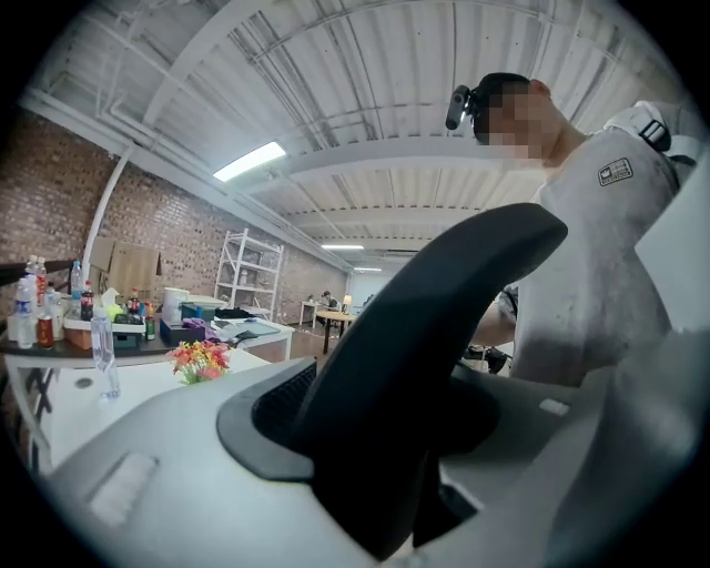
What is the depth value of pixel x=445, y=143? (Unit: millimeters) 1370 mm
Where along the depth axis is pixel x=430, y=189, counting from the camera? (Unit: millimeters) 2372 mm
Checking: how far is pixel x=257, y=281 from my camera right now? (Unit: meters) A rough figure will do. 3.35 m
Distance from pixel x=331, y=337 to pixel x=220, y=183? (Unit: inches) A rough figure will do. 154 in
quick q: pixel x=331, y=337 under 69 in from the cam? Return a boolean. False
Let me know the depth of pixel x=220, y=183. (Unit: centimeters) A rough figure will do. 215 cm
